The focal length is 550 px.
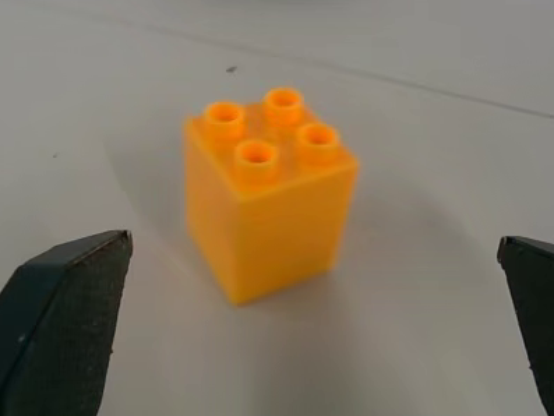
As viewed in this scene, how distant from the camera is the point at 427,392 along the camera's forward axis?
12.4cm

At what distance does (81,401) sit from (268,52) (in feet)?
0.611

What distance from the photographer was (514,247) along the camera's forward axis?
0.099 metres

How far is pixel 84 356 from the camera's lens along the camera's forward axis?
0.076 meters

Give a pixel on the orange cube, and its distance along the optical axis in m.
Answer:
[270, 194], 0.126 m

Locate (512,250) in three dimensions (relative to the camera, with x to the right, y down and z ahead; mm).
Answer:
(43, 8, 100)

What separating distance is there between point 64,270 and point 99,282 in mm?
10

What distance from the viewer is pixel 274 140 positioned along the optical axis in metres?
0.138

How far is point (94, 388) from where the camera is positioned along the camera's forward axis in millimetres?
79

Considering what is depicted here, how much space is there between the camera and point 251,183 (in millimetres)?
127

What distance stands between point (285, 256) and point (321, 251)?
0.011 m

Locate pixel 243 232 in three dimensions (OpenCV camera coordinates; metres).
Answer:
(-0.008, 0.006, 0.129)

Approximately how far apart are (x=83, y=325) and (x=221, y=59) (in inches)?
6.72

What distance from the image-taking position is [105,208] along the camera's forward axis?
0.528 feet

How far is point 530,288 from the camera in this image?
0.091 meters
